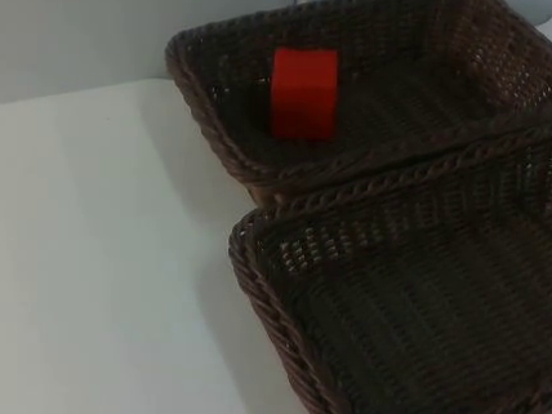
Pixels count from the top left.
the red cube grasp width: 0.049 m
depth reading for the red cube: 0.588 m
